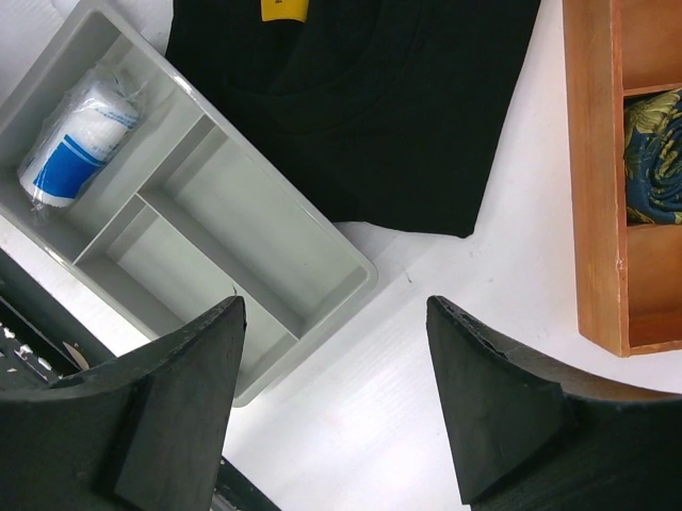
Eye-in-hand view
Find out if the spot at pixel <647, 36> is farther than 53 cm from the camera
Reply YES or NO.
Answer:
NO
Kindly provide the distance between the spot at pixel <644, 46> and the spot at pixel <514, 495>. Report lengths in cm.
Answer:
approx. 33.6 cm
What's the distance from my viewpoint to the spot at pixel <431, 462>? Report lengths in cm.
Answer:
approx. 34.1 cm
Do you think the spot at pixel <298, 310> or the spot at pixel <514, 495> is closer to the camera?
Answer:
the spot at pixel <514, 495>
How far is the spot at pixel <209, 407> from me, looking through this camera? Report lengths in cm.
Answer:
approx. 10.6 cm
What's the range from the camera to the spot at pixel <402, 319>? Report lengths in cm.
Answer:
approx. 31.9 cm
